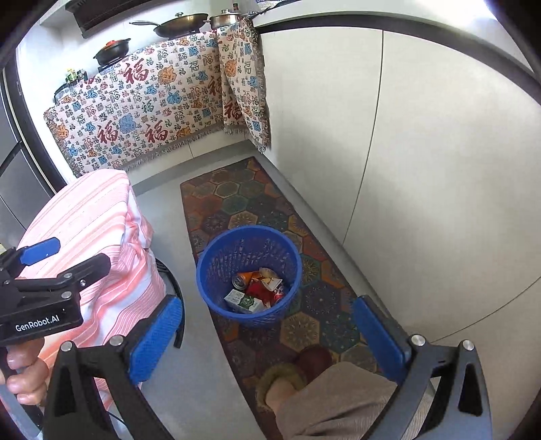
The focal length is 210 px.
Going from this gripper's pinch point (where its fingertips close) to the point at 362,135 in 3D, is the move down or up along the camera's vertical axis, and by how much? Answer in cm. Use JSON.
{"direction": "up", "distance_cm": 23.3}

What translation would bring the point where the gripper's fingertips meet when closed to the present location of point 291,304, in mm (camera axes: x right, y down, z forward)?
(76, 185, 489)

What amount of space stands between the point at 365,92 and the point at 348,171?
7.94 inches

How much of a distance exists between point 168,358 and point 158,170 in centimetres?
90.3

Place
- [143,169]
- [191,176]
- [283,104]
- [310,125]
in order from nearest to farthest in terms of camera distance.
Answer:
[310,125]
[283,104]
[143,169]
[191,176]

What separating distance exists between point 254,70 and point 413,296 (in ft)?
2.735

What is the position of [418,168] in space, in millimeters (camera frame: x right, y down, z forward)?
(248, -106, 261)

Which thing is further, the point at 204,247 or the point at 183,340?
the point at 204,247

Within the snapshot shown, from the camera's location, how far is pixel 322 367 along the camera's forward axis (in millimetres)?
444

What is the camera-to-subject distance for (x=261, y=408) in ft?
1.434

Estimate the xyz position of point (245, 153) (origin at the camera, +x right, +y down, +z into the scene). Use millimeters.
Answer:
(-126, -467, 1148)

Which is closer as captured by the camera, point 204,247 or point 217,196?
point 204,247

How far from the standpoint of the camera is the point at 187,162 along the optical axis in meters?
1.024

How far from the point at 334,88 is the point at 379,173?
204 millimetres

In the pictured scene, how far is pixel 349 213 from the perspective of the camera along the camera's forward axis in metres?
0.516

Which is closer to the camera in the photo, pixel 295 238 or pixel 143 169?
pixel 295 238

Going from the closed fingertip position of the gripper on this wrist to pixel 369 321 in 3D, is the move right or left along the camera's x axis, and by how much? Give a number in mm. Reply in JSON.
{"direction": "right", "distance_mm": 49}

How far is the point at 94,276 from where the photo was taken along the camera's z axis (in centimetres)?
13.6

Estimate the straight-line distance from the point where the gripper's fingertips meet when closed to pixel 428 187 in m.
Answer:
0.312

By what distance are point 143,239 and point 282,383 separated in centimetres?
50.7

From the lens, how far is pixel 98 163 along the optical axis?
0.738 meters

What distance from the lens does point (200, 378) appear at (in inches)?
19.88

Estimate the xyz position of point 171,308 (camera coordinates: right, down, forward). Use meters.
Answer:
(-0.051, 0.040, 0.098)

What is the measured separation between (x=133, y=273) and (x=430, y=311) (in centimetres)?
63.6

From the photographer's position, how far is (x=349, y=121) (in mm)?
364

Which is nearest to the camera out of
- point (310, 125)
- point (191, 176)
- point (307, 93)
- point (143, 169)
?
point (307, 93)

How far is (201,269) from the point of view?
18.21 inches
